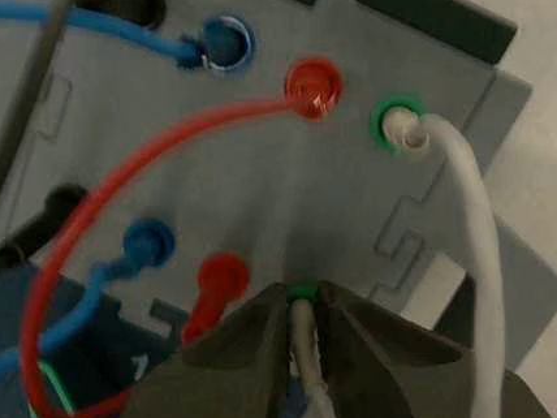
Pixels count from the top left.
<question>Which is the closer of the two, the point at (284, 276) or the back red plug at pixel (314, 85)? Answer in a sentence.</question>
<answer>The nearer one is the back red plug at pixel (314, 85).</answer>
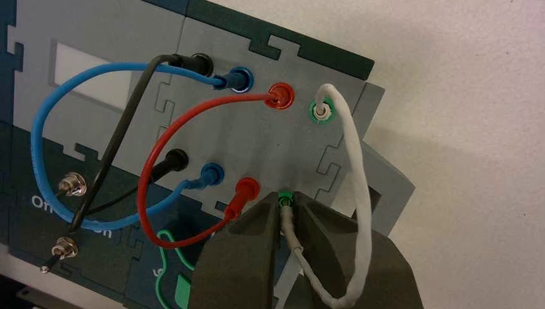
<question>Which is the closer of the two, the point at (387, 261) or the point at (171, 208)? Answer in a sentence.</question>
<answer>The nearer one is the point at (387, 261).</answer>
